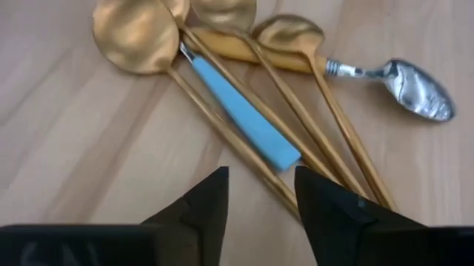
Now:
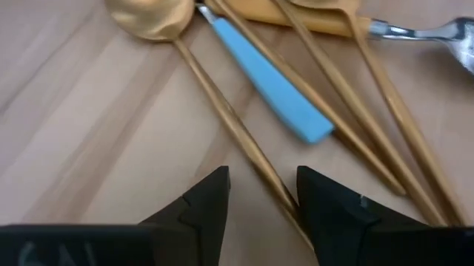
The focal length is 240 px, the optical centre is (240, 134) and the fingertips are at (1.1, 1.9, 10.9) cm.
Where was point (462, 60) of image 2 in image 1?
[396, 94]
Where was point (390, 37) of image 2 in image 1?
[342, 73]
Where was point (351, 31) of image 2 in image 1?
[311, 69]
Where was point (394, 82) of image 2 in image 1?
[344, 112]
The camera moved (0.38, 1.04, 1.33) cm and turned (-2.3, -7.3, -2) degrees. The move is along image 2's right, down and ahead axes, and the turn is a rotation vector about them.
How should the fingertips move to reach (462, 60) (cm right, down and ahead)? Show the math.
Match in image 1: (396, 94)
Lens distortion: small
With the camera's turn undone = (396, 94) rotated by (2.3, 7.3, 2) degrees = (447, 86)
Shift in y = 86 − 60 = 26 px
Pixels from centre = 86 − 134 = -48 px
Depth = (focal length × move down − pixels from centre × move ahead) / shift = (240 × 1.04 − (-48) × 1.33) / 26 = (249.6 − (-63.84)) / 26 = 313.44 / 26 = 12.1 cm
Right of the camera = (x − centre x) × depth / focal length = (462 − 240) × 12.1 / 240 = 11.2 cm
Down from the camera = (y − centre y) × depth / focal length = (60 − 134) × 12.1 / 240 = -3.7 cm
Offset = (right, down, depth) − fingertips = (11.2, -3.7, 12.1) − (1.1, 1.9, 10.9) = (10.1, -5.6, 1.2) cm
If I closed now, would that point be between the fingertips? no
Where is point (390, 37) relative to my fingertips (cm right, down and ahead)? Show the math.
Match in image 1: (342, 73)
Lens distortion: small
With the camera's turn undone = (342, 73) rotated by (2.3, 7.3, 2) degrees = (384, 63)
Shift in y = 63 − 37 = 26 px
Pixels from centre = 63 − 134 = -71 px
Depth = (focal length × move down − pixels from centre × move ahead) / shift = (240 × 1.04 − (-71) × 1.33) / 26 = (249.6 − (-94.43)) / 26 = 344.03 / 26 = 13.2 cm
Right of the camera ≈ 8.4 cm
Down from the camera ≈ -5.4 cm
Offset = (right, down, depth) − fingertips = (8.4, -5.4, 13.2) − (1.1, 1.9, 10.9) = (7.3, -7.3, 2.3) cm
If I closed now, would that point be between the fingertips? no
